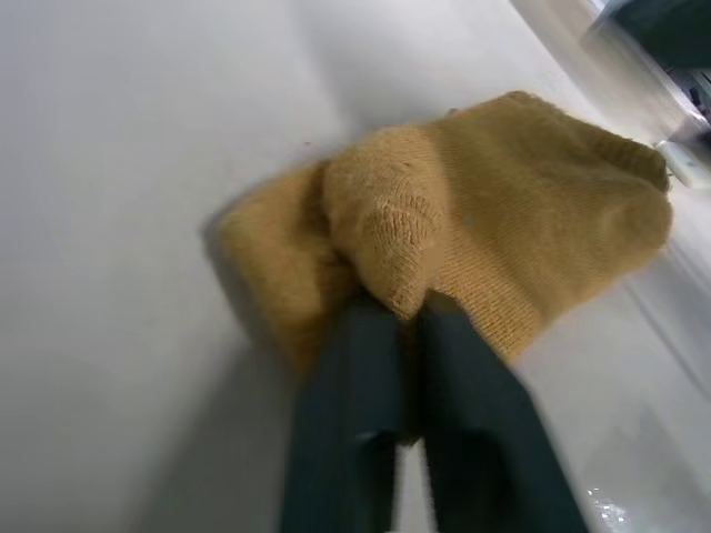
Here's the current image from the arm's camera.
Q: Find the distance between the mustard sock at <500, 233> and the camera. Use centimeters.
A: I'd say 12.9 cm.
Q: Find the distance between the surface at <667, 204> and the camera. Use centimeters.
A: I'd say 14.8 cm.
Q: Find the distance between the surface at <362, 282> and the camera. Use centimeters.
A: I'd say 9.6 cm.
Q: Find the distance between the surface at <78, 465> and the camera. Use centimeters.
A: I'd say 6.5 cm.
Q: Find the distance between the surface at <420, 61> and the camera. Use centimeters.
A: I'd say 19.6 cm.
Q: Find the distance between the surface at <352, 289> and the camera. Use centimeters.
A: I'd say 9.7 cm.
